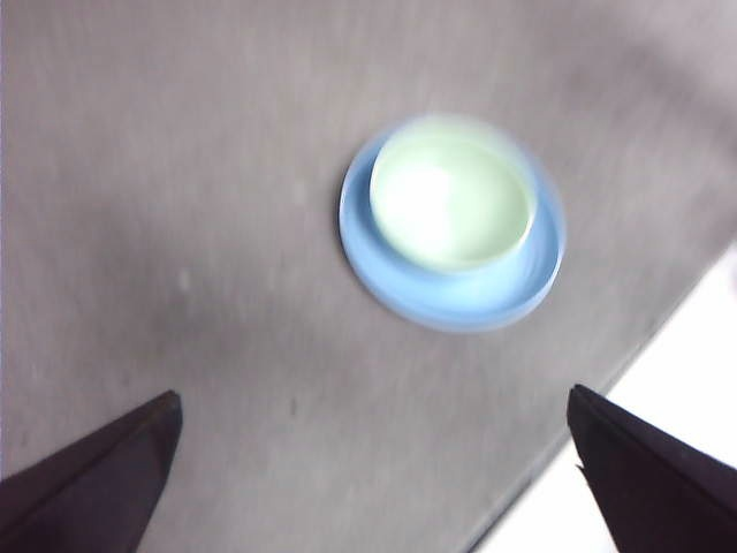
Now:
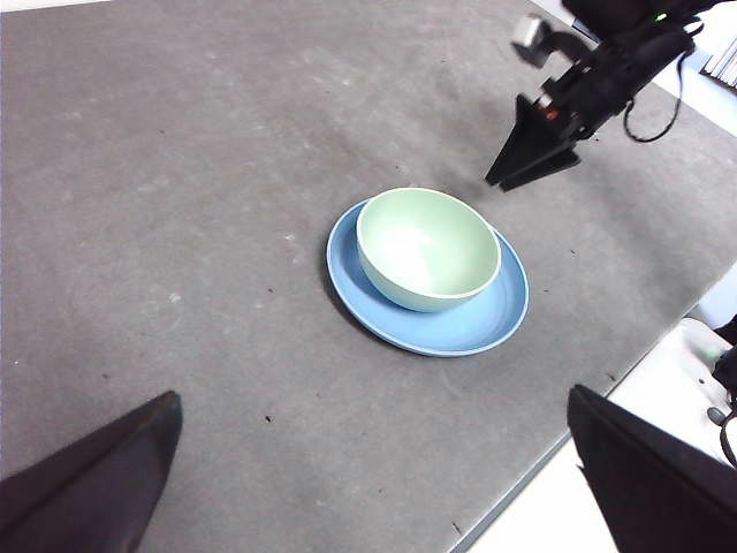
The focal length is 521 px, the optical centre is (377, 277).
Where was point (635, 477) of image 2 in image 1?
on the gripper
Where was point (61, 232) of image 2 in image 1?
[60, 229]
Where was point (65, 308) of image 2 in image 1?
[77, 315]
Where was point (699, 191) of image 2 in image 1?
out of view
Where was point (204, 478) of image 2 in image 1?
[237, 483]
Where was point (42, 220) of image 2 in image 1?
[38, 218]
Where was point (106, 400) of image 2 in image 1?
[132, 411]
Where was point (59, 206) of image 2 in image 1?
[53, 200]
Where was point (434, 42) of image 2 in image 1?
out of view
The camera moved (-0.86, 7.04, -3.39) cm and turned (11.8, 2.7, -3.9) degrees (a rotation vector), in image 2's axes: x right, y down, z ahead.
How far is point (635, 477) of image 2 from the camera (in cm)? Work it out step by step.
In image 1: it moves with the camera, so can't triangulate
Depth ≈ 9.4 cm
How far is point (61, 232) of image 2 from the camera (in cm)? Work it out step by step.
In image 1: (60, 229)
Lens distortion: small
Without the rotation = (60, 229) rotated by (-11.8, -2.7, 3.9) degrees = (26, 314)
Disparity in y = 314 - 232 = 82 px
Pixels from centre = 314 - 277 = 37 px
Depth = (focal length × move down - pixels from centre × move ahead) / disparity = (521 × 7.04 - 37 × (-3.39)) / 82 = (3667.84 - (-125.43)) / 82 = 3793.27 / 82 = 46.3 cm
